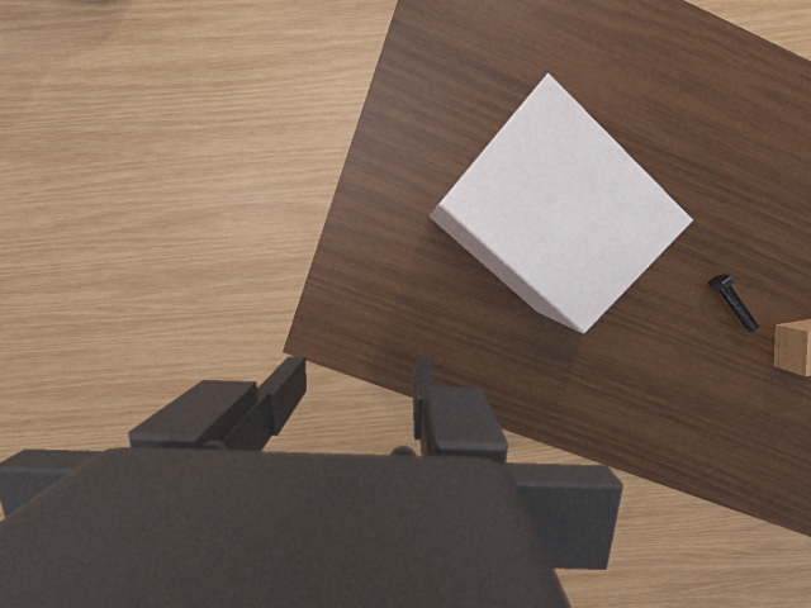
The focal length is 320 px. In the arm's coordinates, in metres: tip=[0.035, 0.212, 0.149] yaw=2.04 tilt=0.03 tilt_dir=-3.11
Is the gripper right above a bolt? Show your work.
Bolt: pixel (734, 300)
Going straight down, the gripper lands at: (374, 329)
Error right in the image ≈ 0.209 m
Error up in the image ≈ 0.025 m
Image right, in the arm's axes = (cos(yaw), sin(yaw)) = (cos(2.04), sin(2.04)) = (-0.452, 0.892)
Image up, in the arm's axes = (-sin(yaw), cos(yaw)) = (-0.892, -0.452)
Move = error right × image right + error up × image up = 0.209 × (-0.452, 0.892) + 0.025 × (-0.892, -0.452) = (-0.117, 0.175) m
New position = tip + move = (0.035, 0.212) + (-0.117, 0.175) = (-0.082, 0.387) m
Length of the move = √((-0.117)² + 0.175²) = 0.211 m
Lined up (within 0.02 m)? 0.211 ≥ 0.02, so no
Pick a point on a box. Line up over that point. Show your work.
Box: pixel (560, 210)
Going straight down, the gripper lands at: (374, 329)
Error right in the image ≈ 0.080 m
Error up in the image ≈ 0.067 m
Image right, in the arm's axes = (cos(yaw), sin(yaw)) = (cos(2.04), sin(2.04)) = (-0.452, 0.892)
Image up, in the arm's axes = (-sin(yaw), cos(yaw)) = (-0.892, -0.452)
Move = error right × image right + error up × image up = 0.080 × (-0.452, 0.892) + 0.067 × (-0.892, -0.452) = (-0.096, 0.041) m
New position = tip + move = (0.035, 0.212) + (-0.096, 0.041) = (-0.061, 0.253) m
Length of the move = √((-0.096)² + 0.041²) = 0.104 m
Lined up before moving (within 0.02 m)? 0.104 ≥ 0.02, so no
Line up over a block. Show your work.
Block: pixel (793, 347)
Going straight down, the gripper lands at: (374, 329)
Error right in the image ≈ 0.248 m
Error up in the image ≈ -0.001 m
Image right, in the arm's axes = (cos(yaw), sin(yaw)) = (cos(2.04), sin(2.04)) = (-0.452, 0.892)
Image up, in the arm's axes = (-sin(yaw), cos(yaw)) = (-0.892, -0.452)
Move = error right × image right + error up × image up = 0.248 × (-0.452, 0.892) + (-0.001) × (-0.892, -0.452) = (-0.111, 0.222) m
New position = tip + move = (0.035, 0.212) + (-0.111, 0.222) = (-0.076, 0.434) m
Length of the move = √((-0.111)² + 0.222²) = 0.248 m
Lined up before moving (within 0.02 m)? 0.248 ≥ 0.02, so no
